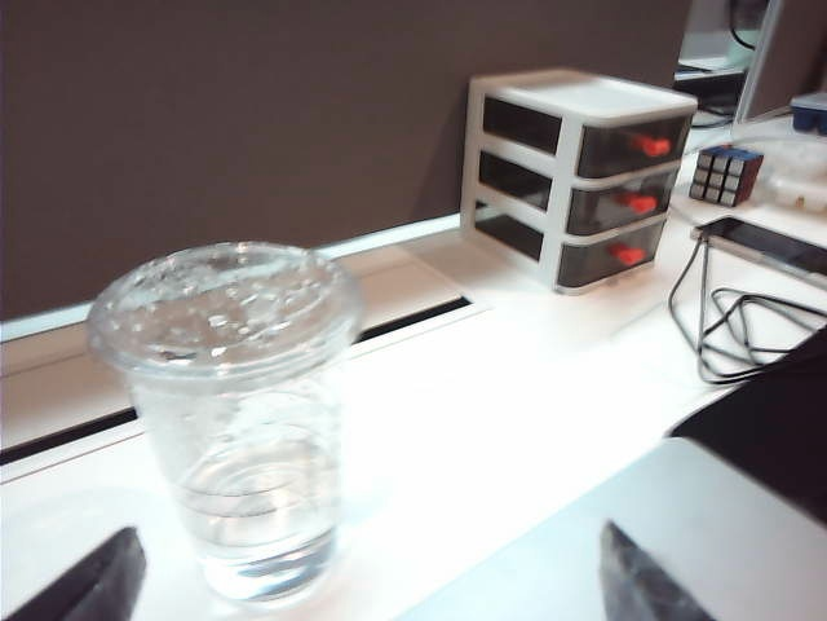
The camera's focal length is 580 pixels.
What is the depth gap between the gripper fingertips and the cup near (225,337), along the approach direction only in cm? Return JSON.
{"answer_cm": 10.3}
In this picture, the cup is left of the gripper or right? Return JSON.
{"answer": "left"}
